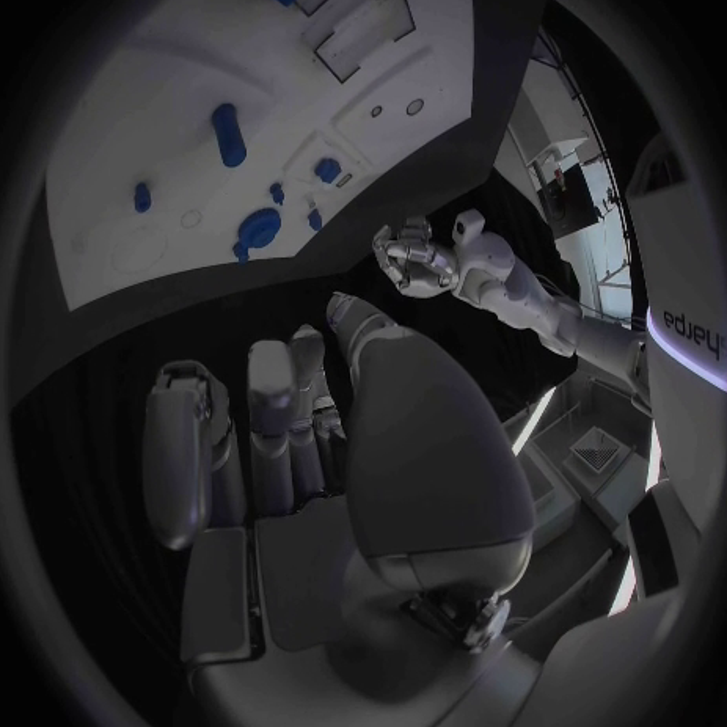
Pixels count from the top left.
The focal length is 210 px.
- Is the surface at (x=175, y=284) in excess of 0.1 m from the lens? (yes/no)
- Yes
- The surface at (x=195, y=182) closer than the surface at (x=421, y=164)? (yes/no)
- Yes
- Between the surface at (x=361, y=250) and the surface at (x=245, y=222), what's closest to the camera?
- The surface at (x=245, y=222)
- Camera-to-surface at (x=391, y=131) range?
- 0.199 m
